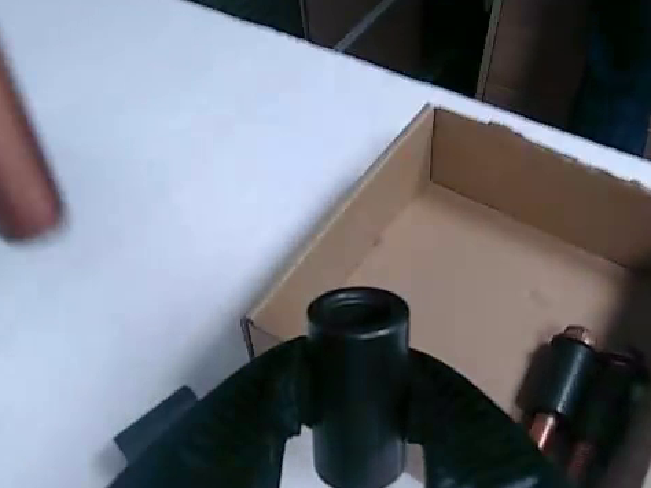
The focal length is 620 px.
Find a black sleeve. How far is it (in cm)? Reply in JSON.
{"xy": [357, 378], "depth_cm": 12.4}
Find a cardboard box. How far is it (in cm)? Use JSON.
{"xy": [574, 215], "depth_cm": 31.8}
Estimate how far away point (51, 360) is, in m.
0.273
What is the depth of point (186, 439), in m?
0.102
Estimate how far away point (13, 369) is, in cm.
27.0
